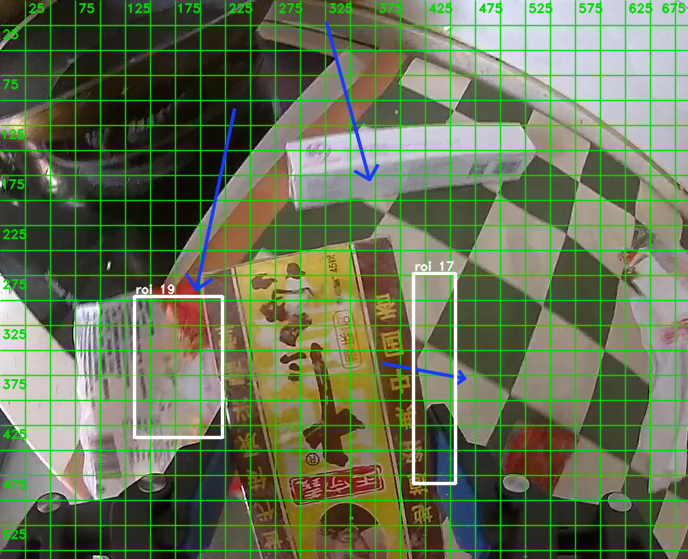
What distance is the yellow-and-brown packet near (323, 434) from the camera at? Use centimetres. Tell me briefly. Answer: Roughly 10 cm from the viewpoint.
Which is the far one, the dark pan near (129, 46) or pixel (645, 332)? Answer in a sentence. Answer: The dark pan near (129, 46) is further.
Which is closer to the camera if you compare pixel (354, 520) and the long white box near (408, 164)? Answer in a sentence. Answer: It looks like pixel (354, 520) is nearer.
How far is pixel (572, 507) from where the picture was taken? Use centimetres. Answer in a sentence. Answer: It's roughly 6 cm from the lens.
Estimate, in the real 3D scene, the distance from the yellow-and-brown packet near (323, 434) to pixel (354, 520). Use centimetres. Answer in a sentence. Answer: I'd say 3 cm.
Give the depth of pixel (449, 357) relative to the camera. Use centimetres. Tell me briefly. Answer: Around 26 cm.
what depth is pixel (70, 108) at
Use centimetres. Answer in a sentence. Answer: The depth is 19 cm.
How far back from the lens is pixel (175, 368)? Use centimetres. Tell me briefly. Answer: Around 24 cm.
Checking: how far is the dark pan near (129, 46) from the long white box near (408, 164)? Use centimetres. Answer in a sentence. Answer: I'd say 35 cm.
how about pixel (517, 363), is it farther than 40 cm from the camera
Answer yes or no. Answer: no
